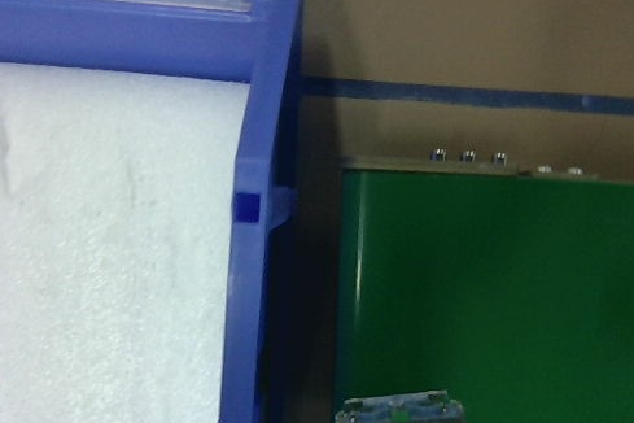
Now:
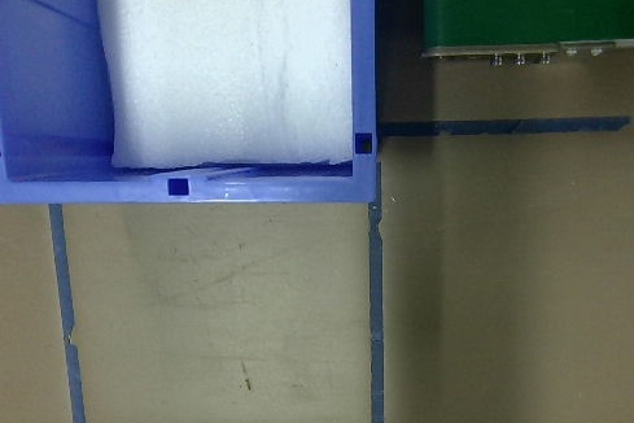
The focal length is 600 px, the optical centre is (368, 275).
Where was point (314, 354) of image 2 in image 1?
out of view
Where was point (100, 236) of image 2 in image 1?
out of view
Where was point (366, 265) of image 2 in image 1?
out of view
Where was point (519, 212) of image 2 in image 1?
out of view
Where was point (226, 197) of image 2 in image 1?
out of view
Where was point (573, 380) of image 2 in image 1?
out of view
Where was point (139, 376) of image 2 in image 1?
out of view
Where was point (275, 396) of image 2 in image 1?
out of view
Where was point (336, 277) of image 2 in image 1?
out of view
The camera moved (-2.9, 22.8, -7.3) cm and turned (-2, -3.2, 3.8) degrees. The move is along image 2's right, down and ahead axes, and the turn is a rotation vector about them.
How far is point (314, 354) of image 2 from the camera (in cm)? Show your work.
Same point in image 1: out of view, so can't triangulate
Depth ≈ 46.4 cm
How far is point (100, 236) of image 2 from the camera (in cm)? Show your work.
Same point in image 1: out of view, so can't triangulate
Depth ≈ 44.8 cm
